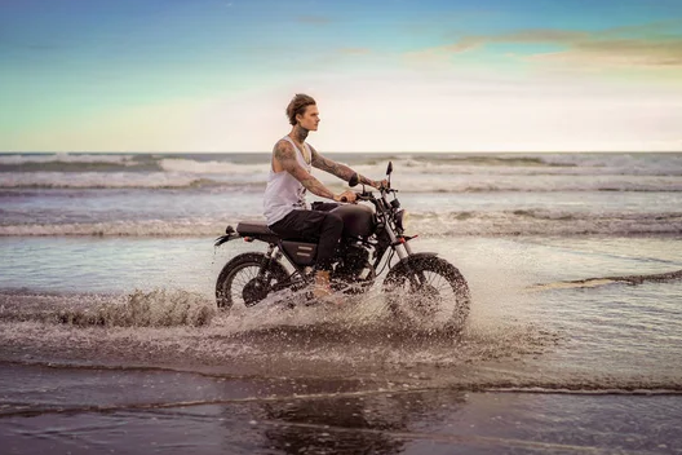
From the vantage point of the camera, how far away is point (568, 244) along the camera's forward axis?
12260 millimetres

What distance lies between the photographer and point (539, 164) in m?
48.1

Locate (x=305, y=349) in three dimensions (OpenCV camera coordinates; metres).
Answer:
(-0.30, 1.01, 5.79)

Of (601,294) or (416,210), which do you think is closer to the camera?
(601,294)

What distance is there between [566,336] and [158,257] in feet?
22.5

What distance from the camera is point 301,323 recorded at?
6.60 m

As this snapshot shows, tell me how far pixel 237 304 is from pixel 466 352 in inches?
96.5

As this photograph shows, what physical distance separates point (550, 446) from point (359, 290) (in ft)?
9.74

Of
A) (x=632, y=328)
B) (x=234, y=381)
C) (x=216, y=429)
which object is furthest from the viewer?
(x=632, y=328)

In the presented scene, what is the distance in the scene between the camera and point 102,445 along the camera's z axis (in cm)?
375

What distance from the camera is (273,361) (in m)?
5.45

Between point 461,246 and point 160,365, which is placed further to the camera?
point 461,246

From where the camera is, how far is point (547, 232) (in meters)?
14.1

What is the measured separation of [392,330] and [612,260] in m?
5.52

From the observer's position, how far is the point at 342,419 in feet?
13.5

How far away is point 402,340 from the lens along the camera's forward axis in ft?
19.8

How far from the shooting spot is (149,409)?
14.3ft

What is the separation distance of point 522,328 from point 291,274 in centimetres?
222

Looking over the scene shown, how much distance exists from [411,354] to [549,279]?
3957 millimetres

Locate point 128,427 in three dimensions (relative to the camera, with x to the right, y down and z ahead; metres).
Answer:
(-1.22, 1.15, 4.02)

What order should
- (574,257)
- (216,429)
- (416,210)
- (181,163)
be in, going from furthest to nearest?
1. (181,163)
2. (416,210)
3. (574,257)
4. (216,429)

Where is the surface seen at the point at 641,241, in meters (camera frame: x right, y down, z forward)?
(5.53, 0.25, 12.85)

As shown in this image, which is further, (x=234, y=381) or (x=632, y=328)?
(x=632, y=328)
